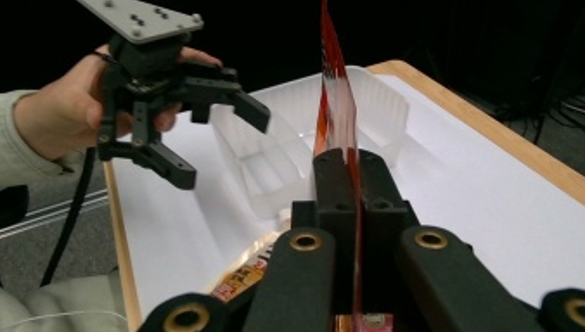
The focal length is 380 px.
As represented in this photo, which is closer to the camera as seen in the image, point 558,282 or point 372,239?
point 372,239

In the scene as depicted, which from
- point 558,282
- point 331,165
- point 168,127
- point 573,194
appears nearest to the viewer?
point 331,165

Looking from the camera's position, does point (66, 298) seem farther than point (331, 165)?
Yes

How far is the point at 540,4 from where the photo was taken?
1350mm

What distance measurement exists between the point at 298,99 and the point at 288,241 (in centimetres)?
47.2

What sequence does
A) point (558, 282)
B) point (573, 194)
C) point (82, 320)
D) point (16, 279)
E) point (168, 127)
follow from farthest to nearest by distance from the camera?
point (16, 279) > point (573, 194) > point (82, 320) > point (558, 282) > point (168, 127)

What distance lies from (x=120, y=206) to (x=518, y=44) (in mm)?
1624

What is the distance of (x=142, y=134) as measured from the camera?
288 millimetres

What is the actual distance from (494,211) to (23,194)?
0.59 m

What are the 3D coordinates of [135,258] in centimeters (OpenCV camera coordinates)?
(-17.1, 10.1, 42.6)

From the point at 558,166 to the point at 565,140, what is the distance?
1.34 m

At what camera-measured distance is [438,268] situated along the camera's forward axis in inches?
2.37

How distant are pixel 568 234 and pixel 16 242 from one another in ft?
5.05

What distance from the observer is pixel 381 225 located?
3.01 inches

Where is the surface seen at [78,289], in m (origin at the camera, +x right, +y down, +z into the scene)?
(-0.264, 0.153, 0.486)

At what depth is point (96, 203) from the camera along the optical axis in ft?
4.67

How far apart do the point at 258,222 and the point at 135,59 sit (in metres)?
0.24

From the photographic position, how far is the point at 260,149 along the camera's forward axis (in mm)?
543

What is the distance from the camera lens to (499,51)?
5.068 feet

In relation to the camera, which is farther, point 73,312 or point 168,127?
point 73,312

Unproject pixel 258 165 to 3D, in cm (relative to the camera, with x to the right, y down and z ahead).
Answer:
(-4.6, -0.2, 52.4)

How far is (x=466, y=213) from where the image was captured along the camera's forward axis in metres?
0.44

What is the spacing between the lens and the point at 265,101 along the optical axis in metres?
0.51
